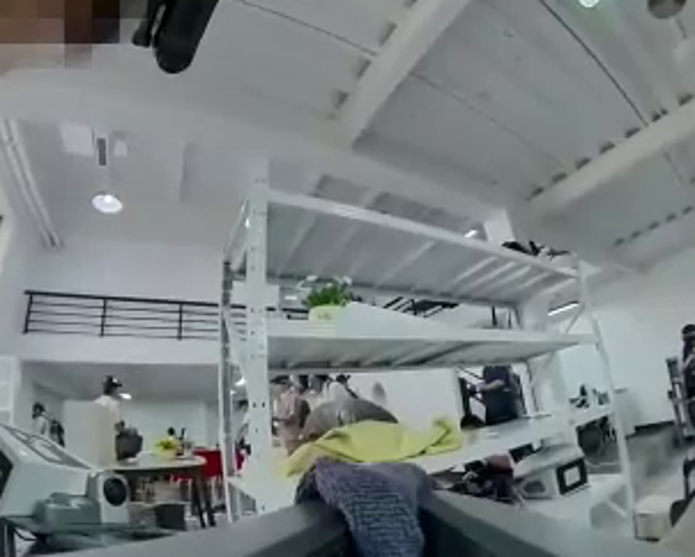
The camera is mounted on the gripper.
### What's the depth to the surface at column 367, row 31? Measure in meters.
1.612 meters

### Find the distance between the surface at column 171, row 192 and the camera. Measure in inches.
246.8 inches

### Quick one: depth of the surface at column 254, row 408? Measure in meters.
0.807 meters

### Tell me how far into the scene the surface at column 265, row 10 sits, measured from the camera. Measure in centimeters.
147.7 centimeters

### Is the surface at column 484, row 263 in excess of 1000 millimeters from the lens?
yes

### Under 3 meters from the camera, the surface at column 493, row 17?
yes

